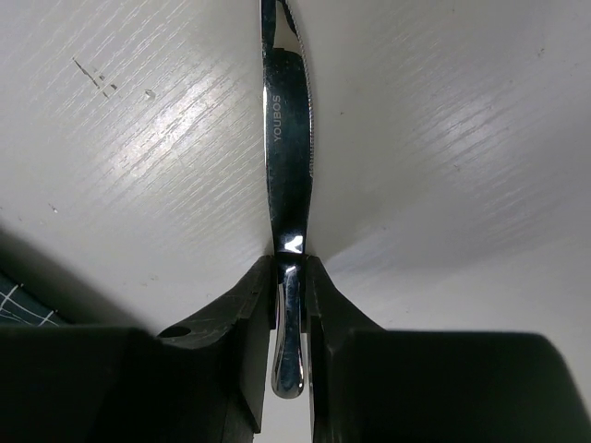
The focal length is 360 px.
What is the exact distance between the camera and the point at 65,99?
0.114 m

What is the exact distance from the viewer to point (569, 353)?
0.569 ft

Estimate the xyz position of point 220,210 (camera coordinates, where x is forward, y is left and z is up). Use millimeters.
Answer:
(136, 31, 3)

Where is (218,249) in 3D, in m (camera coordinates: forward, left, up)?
(0.146, 0.034, -0.012)

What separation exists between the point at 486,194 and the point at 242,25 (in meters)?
0.099

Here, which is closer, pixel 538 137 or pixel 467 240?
pixel 538 137

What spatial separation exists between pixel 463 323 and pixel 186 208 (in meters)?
0.131

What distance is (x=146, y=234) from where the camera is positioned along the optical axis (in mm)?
142

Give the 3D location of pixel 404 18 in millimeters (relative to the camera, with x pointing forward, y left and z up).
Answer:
(100, -28, 56)

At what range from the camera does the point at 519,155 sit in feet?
0.397

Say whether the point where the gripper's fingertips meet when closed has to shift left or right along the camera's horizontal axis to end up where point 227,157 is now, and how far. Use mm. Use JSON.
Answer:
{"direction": "left", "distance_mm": 20}

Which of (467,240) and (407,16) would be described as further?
(467,240)

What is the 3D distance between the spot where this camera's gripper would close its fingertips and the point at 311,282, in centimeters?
3.8

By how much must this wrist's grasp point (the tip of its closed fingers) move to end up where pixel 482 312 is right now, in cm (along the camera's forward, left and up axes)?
(1.1, -8.6, -2.3)

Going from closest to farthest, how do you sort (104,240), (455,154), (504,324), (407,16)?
(407,16), (455,154), (104,240), (504,324)

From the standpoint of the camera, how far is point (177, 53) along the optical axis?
10.7 cm

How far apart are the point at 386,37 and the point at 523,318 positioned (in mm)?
136

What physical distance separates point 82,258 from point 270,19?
0.394 ft

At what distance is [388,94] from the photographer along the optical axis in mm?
112

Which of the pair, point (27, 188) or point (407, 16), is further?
point (27, 188)

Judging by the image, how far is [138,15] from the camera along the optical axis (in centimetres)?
10.1

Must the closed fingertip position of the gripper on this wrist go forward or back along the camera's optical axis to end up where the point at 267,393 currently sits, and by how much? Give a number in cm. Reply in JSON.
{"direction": "forward", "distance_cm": 4.8}

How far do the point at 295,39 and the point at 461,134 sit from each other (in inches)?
2.39

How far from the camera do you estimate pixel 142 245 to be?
0.476ft

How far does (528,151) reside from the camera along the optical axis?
12.0cm

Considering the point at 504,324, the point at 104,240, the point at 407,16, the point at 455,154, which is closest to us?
the point at 407,16

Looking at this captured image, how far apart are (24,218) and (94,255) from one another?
0.093 feet
